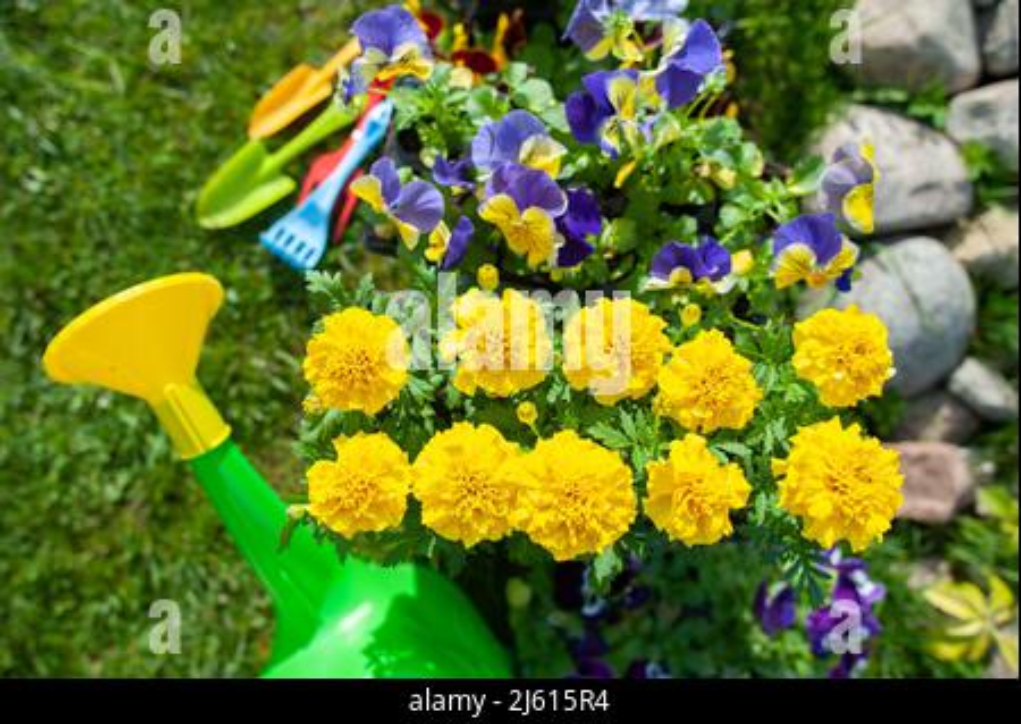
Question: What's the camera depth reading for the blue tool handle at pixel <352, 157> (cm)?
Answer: 109.6 cm

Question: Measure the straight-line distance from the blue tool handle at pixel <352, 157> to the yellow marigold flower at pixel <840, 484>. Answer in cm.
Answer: 44.2 cm

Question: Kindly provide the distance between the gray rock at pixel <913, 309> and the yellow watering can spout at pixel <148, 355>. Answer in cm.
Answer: 49.1 cm

